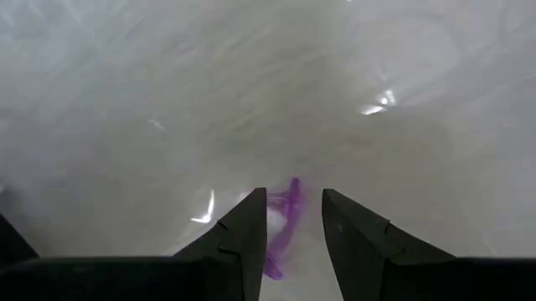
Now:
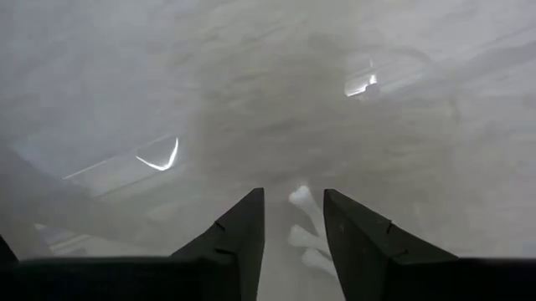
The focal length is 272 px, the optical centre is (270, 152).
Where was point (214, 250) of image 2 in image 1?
on the gripper
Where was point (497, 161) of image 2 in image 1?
out of view
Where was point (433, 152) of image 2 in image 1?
out of view
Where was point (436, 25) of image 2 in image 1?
out of view
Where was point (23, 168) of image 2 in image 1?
out of view
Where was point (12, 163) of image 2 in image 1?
out of view
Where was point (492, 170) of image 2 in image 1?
out of view
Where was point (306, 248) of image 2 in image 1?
out of view
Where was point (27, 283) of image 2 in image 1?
on the gripper
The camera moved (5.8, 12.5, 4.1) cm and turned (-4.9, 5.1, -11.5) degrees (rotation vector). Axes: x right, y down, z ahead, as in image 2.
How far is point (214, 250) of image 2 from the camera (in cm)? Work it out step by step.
In image 1: it moves with the camera, so can't triangulate
Depth by eye ≈ 6.0 cm
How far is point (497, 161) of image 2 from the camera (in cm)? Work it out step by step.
In image 1: out of view, so can't triangulate
Depth by eye ≈ 10.5 cm
